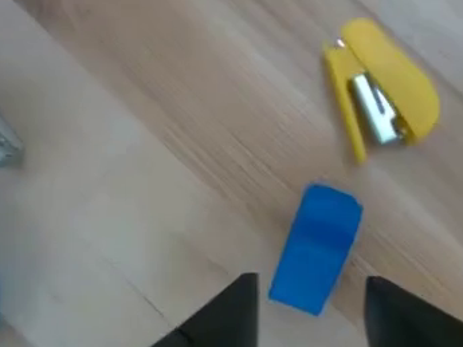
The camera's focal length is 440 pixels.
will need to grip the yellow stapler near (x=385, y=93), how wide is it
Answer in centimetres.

about 2.4 centimeters

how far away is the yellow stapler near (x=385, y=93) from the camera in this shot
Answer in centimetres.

about 12.6 centimeters

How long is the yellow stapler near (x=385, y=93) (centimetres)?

about 3.6 centimeters

